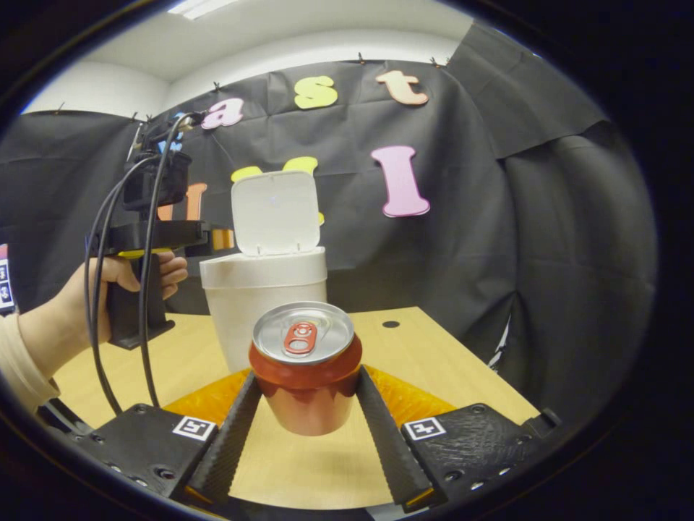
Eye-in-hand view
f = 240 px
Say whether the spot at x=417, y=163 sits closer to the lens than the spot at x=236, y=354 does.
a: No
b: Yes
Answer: a
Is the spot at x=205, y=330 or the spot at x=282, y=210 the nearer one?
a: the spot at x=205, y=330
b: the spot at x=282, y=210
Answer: b
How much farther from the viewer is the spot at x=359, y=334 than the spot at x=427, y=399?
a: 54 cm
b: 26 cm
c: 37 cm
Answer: a
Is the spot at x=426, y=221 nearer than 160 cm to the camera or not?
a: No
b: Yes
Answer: b
